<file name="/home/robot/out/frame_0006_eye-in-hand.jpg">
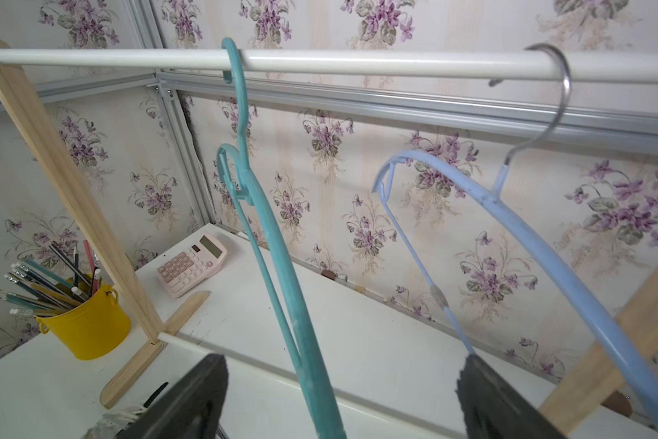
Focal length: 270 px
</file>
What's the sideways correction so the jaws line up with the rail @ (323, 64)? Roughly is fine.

1 centimeter left to line up with the rail @ (323, 64).

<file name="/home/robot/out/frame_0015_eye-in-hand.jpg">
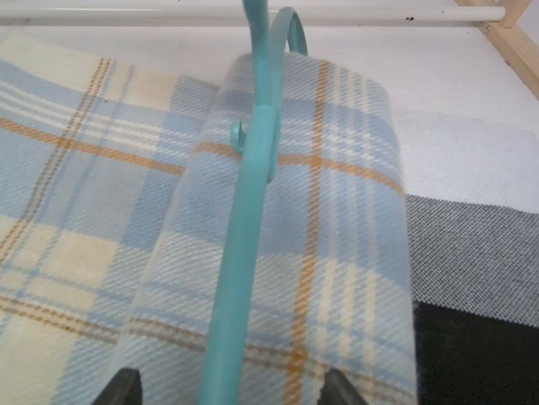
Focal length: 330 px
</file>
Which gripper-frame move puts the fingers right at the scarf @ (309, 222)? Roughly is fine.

Head 4 centimeters right, 1 centimeter up and 8 centimeters forward.

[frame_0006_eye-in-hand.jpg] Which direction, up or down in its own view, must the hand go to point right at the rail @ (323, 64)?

Head up to aim at the rail @ (323, 64).

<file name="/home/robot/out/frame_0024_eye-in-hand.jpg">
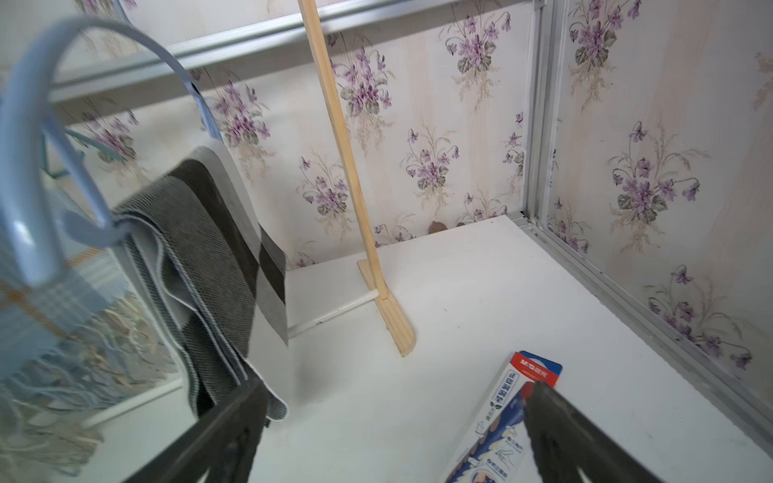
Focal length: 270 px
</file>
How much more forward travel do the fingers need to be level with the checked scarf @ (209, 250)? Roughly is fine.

Roughly 13 centimeters ahead of the tips.

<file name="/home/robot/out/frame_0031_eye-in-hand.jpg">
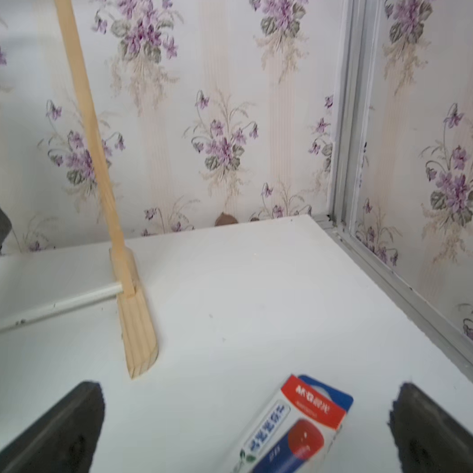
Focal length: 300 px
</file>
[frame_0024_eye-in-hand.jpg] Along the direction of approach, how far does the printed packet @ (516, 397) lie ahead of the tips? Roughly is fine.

About 12 centimeters.

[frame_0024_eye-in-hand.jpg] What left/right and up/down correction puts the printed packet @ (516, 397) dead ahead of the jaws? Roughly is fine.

13 centimeters right and 18 centimeters down.

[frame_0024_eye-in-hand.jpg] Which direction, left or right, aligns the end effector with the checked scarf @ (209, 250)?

Confirmed: left.

